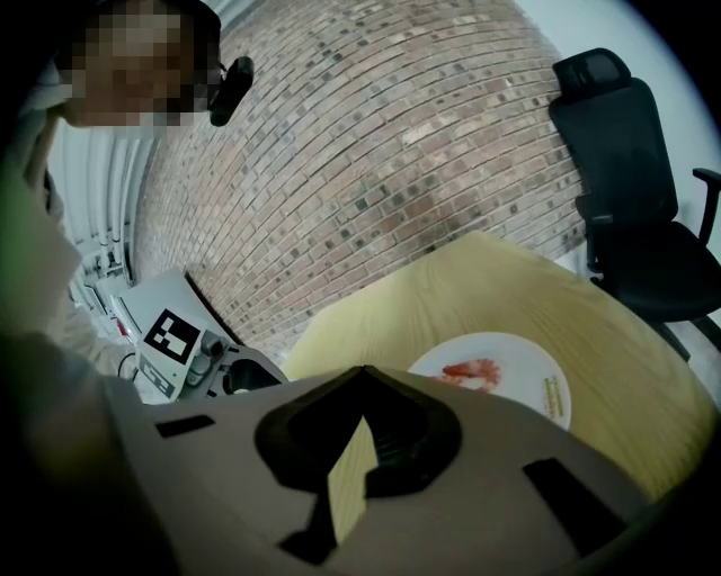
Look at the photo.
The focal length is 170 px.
In camera coordinates, the point at column 274, row 182 has a depth of 25.2 in.
A straight line from the wall at column 373, row 146 to the point at column 275, row 307 would be 38.0 in long.
As far as I can tell, the point at column 322, row 232 is 27.9 in from the camera.
distance from the point at column 223, row 342 to the point at column 412, row 371 is roughly 9.5 in
Weighing the point at column 412, row 371 against the wall at column 373, row 146 for camera distance, the nearer is the point at column 412, row 371.
